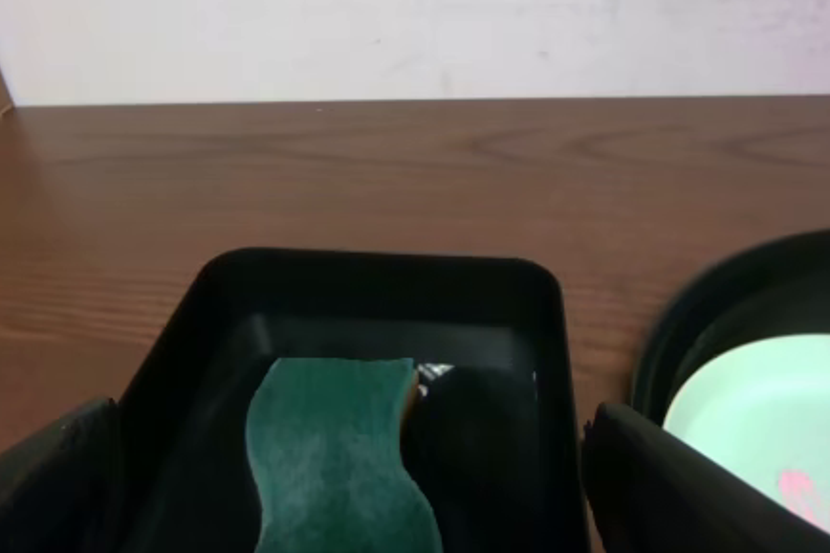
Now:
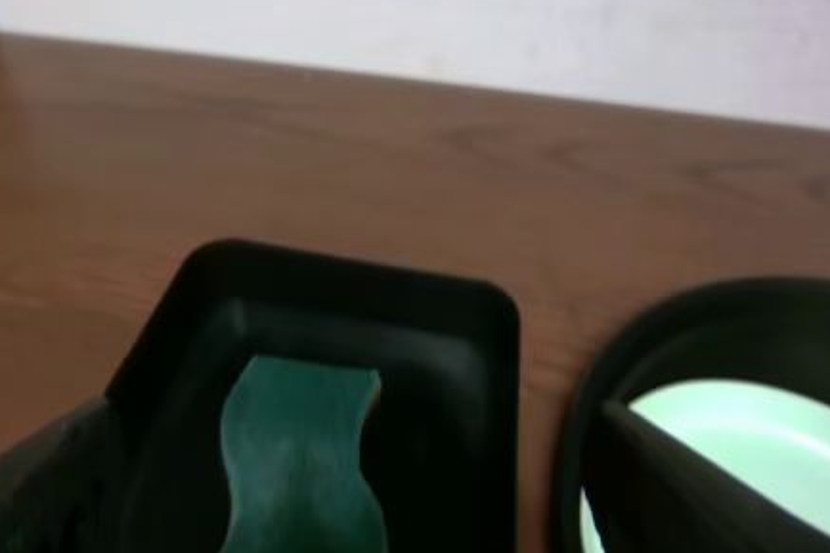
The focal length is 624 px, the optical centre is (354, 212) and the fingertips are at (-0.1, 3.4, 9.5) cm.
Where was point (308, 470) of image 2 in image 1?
[342, 466]
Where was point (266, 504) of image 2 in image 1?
[299, 505]
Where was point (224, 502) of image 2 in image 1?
[254, 509]
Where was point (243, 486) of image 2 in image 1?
[273, 490]
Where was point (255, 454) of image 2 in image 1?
[283, 455]
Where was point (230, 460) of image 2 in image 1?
[257, 464]
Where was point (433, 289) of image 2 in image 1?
[463, 275]
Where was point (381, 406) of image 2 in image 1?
[421, 403]
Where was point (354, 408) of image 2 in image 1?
[390, 398]
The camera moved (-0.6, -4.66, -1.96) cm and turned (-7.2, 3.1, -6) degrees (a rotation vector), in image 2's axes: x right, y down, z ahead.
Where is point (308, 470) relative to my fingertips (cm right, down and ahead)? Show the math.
Same point in image 1: (342, 466)
Lens distortion: small
With the camera's turn undone = (342, 466) rotated by (7.2, -3.1, 6) degrees = (288, 375)
Disparity in y = 375 - 470 = -95 px
Pixels from centre = 375 - 212 = 163 px
Depth = (focal length * move down - pixels from centre * move ahead) / disparity = (624 * (-4.66) - 163 * (-1.96)) / (-95) = (-2907.84 - (-319.48)) / (-95) = -2588.36 / (-95) = 27.2 cm
Right of the camera = (x - centre x) * depth / focal length = (308 - 354) * 27.2 / 624 = -2.0 cm
Down from the camera = (y - centre y) * depth / focal length = (470 - 212) * 27.2 / 624 = 11.2 cm
Offset = (right, down, depth) - fingertips = (-2.0, 11.2, 27.2) - (-0.1, 3.4, 9.5) = (-1.9, 7.8, 17.7) cm
Would the fingertips close on that exact spot? no
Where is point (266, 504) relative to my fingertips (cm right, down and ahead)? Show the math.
Same point in image 1: (299, 505)
Lens distortion: small
With the camera's turn undone = (299, 505) rotated by (7.2, -3.1, 6) degrees = (243, 407)
Disparity in y = 407 - 504 = -97 px
Pixels from centre = 407 - 212 = 195 px
Depth = (focal length * move down - pixels from centre * move ahead) / disparity = (624 * (-4.66) - 195 * (-1.96)) / (-97) = (-2907.84 - (-382.2)) / (-97) = -2525.64 / (-97) = 26.0 cm
Right of the camera = (x - centre x) * depth / focal length = (266 - 354) * 26.0 / 624 = -3.7 cm
Down from the camera = (y - centre y) * depth / focal length = (504 - 212) * 26.0 / 624 = 12.2 cm
Offset = (right, down, depth) - fingertips = (-3.7, 12.2, 26.0) - (-0.1, 3.4, 9.5) = (-3.6, 8.8, 16.5) cm
Would the fingertips close on that exact spot? no
